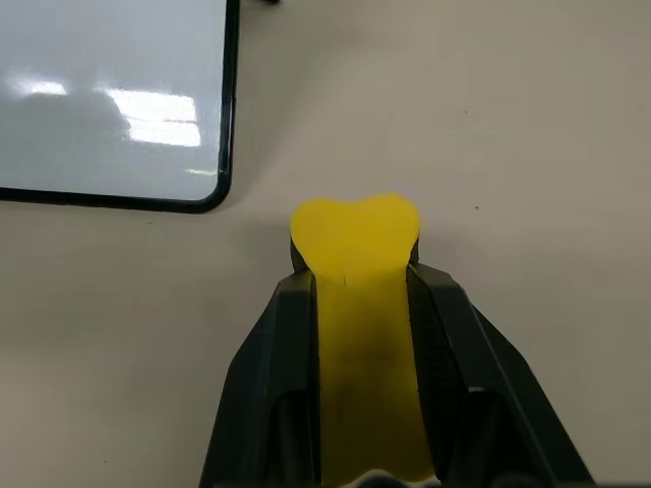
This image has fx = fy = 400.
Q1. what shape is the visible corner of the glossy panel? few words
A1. a rounded corner

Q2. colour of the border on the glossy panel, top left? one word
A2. Black

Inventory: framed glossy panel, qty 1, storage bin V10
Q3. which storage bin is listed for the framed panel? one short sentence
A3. The framed panel is listed in storage bin V10.

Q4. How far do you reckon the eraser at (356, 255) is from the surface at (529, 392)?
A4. 47 millimetres.

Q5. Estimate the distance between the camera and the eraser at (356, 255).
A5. 96 millimetres.

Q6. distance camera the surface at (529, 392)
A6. 62 millimetres.

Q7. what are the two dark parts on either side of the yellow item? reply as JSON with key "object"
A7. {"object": "gripper fingers"}

